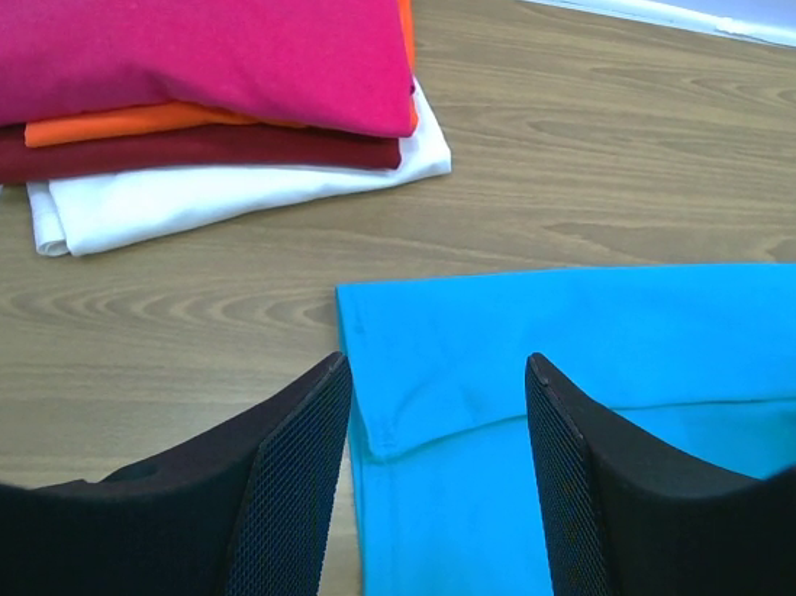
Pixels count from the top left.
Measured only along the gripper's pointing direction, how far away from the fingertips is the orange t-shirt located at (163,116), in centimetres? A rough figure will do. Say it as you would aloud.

twenty centimetres

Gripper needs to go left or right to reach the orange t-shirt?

left

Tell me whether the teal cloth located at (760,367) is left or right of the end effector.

right

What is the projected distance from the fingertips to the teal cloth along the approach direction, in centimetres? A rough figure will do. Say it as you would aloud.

fourteen centimetres

